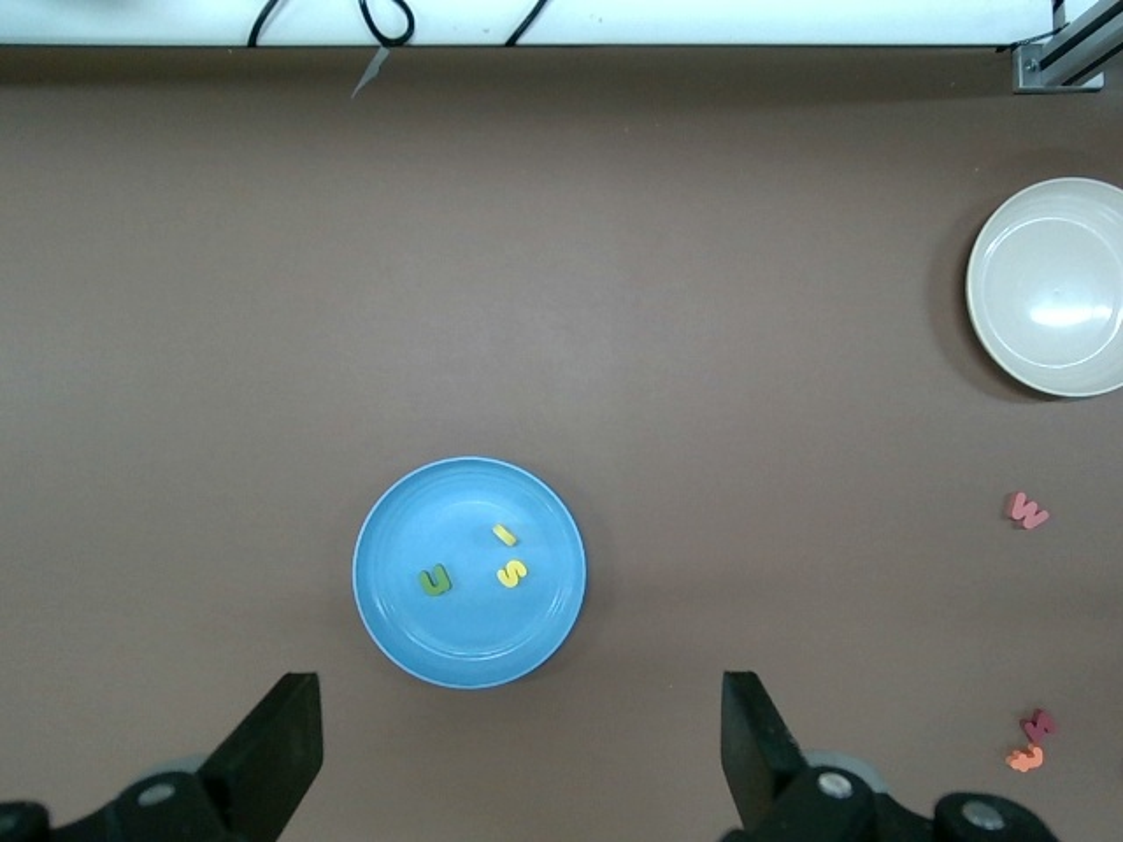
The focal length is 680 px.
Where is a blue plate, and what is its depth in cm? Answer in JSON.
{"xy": [478, 635], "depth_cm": 59.7}
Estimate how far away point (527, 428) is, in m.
0.61
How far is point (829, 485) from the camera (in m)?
0.62
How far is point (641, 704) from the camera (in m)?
0.61
